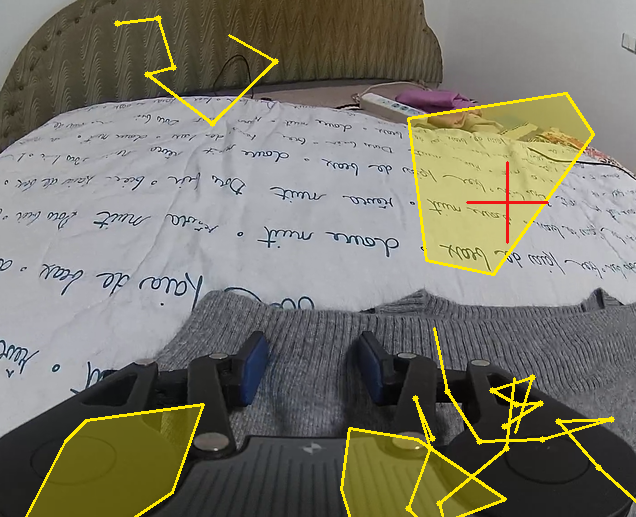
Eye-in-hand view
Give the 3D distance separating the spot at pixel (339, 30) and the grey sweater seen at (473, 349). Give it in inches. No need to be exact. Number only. 48
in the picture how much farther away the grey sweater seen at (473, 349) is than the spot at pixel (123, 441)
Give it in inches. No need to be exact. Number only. 4
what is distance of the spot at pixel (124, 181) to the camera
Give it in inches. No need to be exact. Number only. 10
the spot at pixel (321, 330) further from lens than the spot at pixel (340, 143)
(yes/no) no
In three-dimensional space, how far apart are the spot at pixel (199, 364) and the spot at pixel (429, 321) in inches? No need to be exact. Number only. 4
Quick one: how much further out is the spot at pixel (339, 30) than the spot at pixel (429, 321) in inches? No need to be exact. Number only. 34
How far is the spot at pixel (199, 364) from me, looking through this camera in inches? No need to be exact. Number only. 4
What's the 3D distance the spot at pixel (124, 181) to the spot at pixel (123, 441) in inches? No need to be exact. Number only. 11
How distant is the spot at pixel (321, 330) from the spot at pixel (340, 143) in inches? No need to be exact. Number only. 11
